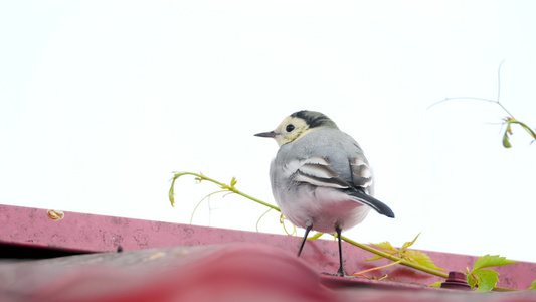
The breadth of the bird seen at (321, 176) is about 4.8 cm.
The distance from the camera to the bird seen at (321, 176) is 49.0 cm.
